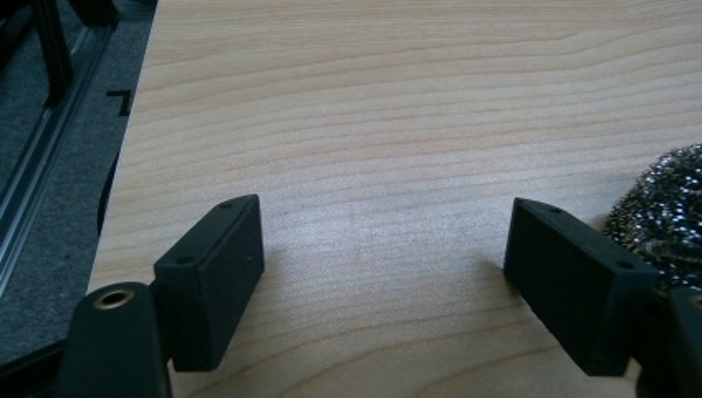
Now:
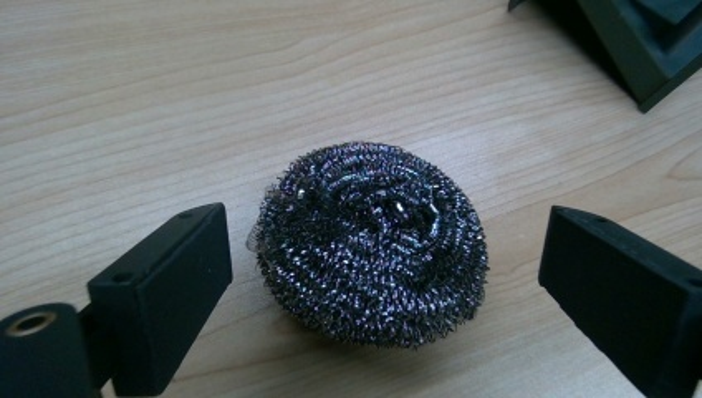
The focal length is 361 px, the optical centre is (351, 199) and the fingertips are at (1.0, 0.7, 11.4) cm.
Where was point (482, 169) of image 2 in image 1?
out of view
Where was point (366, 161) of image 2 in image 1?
out of view
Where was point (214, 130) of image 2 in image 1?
[494, 112]
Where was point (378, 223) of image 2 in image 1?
out of view
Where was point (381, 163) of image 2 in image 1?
out of view
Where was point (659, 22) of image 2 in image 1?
out of view
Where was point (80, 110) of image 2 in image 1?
[347, 71]
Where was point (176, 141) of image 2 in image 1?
[452, 117]
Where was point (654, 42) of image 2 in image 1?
out of view
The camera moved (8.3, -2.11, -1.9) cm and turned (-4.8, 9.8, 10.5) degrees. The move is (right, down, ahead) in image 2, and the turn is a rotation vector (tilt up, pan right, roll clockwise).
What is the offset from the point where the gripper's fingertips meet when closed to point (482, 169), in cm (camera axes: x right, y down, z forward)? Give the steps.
In image 1: out of view, so can't triangulate
Estimated depth ≈ 16.0 cm
Right of the camera = (x − centre x) × depth / focal length = (482 − 351) × 16.0 / 361 = 5.8 cm
Down from the camera = (y − centre y) × depth / focal length = (169 − 199) × 16.0 / 361 = -1.3 cm
From the fingertips = (right, down, depth) − fingertips = (5.8, -1.3, 16.0) − (1.0, 0.7, 11.4) = (4.8, -2.0, 4.6) cm
Between the fingers? no
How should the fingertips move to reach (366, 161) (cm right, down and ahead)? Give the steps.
In image 1: out of view, so can't triangulate
Estimated depth ≈ 11.9 cm
Right of the camera = (x − centre x) × depth / focal length = (366 − 351) × 11.9 / 361 = 0.5 cm
Down from the camera = (y − centre y) × depth / focal length = (161 − 199) × 11.9 / 361 = -1.3 cm
From the fingertips = (right, down, depth) − fingertips = (0.5, -1.3, 11.9) − (1.0, 0.7, 11.4) = (-0.5, -2.0, 0.5) cm
Between the fingers? maybe
